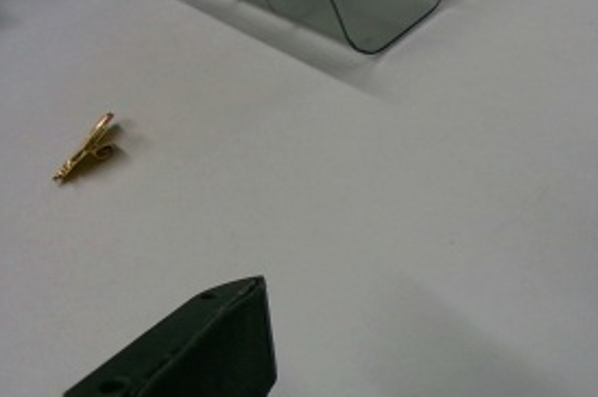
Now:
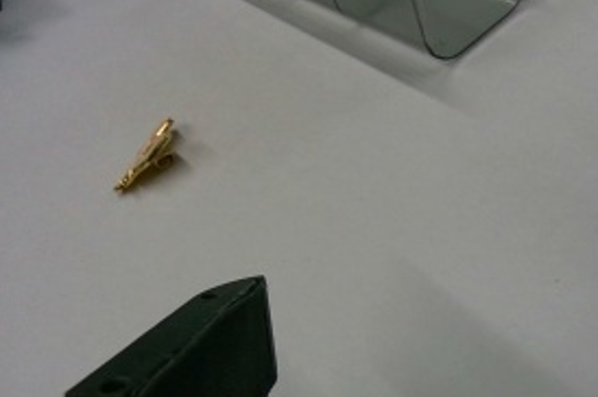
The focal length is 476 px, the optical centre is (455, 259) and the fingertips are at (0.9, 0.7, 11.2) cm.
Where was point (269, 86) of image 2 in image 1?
[207, 81]
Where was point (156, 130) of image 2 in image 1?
[96, 123]
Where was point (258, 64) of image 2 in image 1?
[198, 62]
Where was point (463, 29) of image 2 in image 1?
[387, 26]
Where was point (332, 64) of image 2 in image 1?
[267, 61]
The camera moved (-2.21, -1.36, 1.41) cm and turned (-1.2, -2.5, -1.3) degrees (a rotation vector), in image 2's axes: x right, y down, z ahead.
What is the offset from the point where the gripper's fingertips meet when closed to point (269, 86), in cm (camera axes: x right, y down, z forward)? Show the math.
Same point in image 1: (207, 81)
Lens distortion: small
With the camera's turn undone = (207, 81) rotated by (1.2, 2.5, 1.3) degrees = (235, 68)
Disparity in x = 235 − 269 = -34 px
Pixels from centre = 235 − 455 = -220 px
Depth = (focal length × move right − pixels from centre × move ahead) ÷ disparity = (476 × (-2.21) − (-220) × 1.41) ÷ (-34) = (-1051.96 − (-310.2)) ÷ (-34) = -741.76 ÷ (-34) = 21.8 cm
Right of the camera = (x − centre x) × depth ÷ focal length = (269 − 455) × 21.8 ÷ 476 = -8.5 cm
Down from the camera = (y − centre y) × depth ÷ focal length = (86 − 259) × 21.8 ÷ 476 = -7.9 cm
From the fingertips = (right, down, depth) − fingertips = (-8.5, -7.9, 21.8) − (0.9, 0.7, 11.2) = (-9.4, -8.6, 10.6) cm
Is that point where the fingertips would close? no
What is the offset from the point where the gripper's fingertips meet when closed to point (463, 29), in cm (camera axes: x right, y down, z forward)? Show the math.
Same point in image 1: (387, 26)
Lens distortion: small
With the camera's turn undone = (387, 26) rotated by (1.2, 2.5, 1.3) degrees = (413, 13)
Disparity in x = 413 − 463 = -50 px
Pixels from centre = 413 − 455 = -42 px
Depth = (focal length × move right − pixels from centre × move ahead) ÷ disparity = (476 × (-2.21) − (-42) × 1.41) ÷ (-50) = (-1051.96 − (-59.22)) ÷ (-50) = -992.74 ÷ (-50) = 19.9 cm
Right of the camera = (x − centre x) × depth ÷ focal length = (463 − 455) × 19.9 ÷ 476 = 0.3 cm
Down from the camera = (y − centre y) × depth ÷ focal length = (29 − 259) × 19.9 ÷ 476 = -9.6 cm
From the fingertips = (right, down, depth) − fingertips = (0.3, -9.6, 19.9) − (0.9, 0.7, 11.2) = (-0.6, -10.3, 8.7) cm
Is that point where the fingertips would close? no
